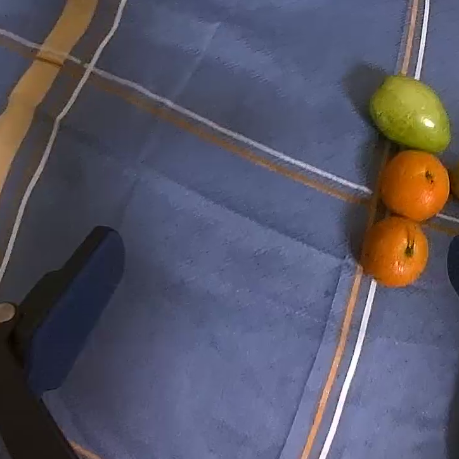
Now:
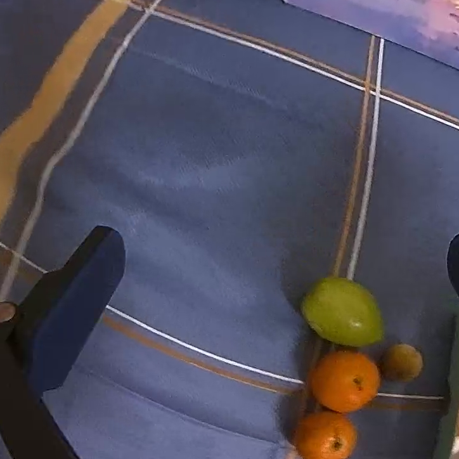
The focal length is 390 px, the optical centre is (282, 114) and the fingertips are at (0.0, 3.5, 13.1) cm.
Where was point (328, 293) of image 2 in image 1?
[396, 86]
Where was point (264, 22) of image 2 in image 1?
out of view
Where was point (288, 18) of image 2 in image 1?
out of view
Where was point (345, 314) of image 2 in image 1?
[414, 110]
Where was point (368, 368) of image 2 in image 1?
[438, 166]
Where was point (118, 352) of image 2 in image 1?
[184, 152]
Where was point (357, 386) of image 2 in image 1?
[428, 180]
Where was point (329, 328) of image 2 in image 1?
[398, 125]
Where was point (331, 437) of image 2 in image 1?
[403, 241]
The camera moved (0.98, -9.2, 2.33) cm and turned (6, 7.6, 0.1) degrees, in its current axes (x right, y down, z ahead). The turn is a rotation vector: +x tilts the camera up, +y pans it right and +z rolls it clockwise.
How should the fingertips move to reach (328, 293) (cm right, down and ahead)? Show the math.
Match in image 1: (396, 86)
Lens distortion: too large to triangulate
Depth ≈ 19.5 cm
Right of the camera ≈ 2.5 cm
Down from the camera ≈ 9.7 cm
Offset = (right, down, depth) − fingertips = (2.5, 9.7, 19.5) − (0.0, 3.5, 13.1) = (2.5, 6.2, 6.4) cm
Would closing now pinch that exact spot? no
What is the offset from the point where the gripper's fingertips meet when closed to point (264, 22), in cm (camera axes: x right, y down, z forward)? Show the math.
Match in image 1: out of view, so can't triangulate
Depth ≈ 32.8 cm
Right of the camera ≈ -1.5 cm
Down from the camera ≈ -7.9 cm
Offset = (right, down, depth) − fingertips = (-1.5, -7.9, 32.8) − (0.0, 3.5, 13.1) = (-1.5, -11.4, 19.7) cm
Would closing now pinch that exact spot? no
